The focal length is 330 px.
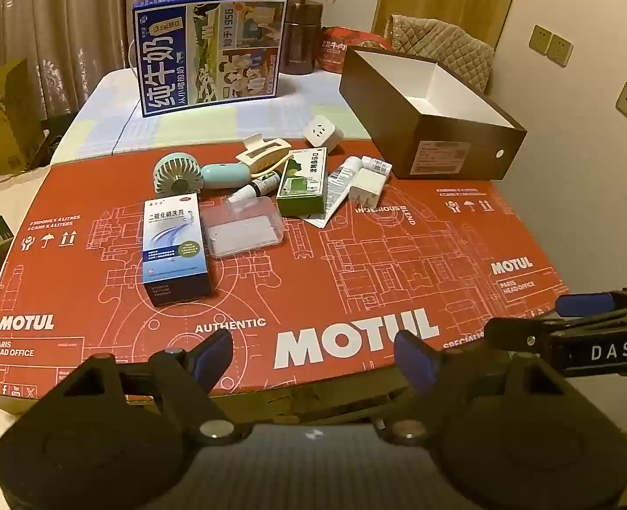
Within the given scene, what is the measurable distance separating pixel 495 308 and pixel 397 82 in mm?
590

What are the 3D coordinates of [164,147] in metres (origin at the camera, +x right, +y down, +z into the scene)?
(-0.244, -0.175, 0.477)

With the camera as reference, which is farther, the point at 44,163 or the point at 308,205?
the point at 44,163

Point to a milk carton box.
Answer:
[211, 52]

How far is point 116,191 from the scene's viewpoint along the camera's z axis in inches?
15.76

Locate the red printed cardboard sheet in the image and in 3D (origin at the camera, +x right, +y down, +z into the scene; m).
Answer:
(367, 257), at (0.063, 0.003, 0.382)

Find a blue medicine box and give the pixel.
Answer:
(176, 248)

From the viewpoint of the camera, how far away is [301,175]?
411 mm

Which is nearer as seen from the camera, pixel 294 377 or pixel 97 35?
pixel 294 377

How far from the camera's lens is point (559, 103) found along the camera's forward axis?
2.357 ft

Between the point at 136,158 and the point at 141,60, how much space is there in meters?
0.19

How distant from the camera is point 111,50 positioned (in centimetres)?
118.1

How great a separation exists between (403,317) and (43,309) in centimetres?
39.7

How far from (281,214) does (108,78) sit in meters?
0.69

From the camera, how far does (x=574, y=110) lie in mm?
672

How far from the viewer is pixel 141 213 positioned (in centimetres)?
38.1

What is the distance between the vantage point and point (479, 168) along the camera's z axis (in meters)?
0.51

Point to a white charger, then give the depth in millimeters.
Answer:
(369, 186), 429 millimeters

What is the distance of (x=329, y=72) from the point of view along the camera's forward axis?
76.7 cm

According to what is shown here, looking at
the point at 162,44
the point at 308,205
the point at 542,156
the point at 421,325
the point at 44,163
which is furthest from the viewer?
the point at 44,163

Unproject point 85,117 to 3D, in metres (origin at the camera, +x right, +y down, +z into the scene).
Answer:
(-0.476, -0.286, 0.518)

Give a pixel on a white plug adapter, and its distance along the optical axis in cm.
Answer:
[322,132], 49.2 cm

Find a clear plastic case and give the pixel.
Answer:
(246, 233)
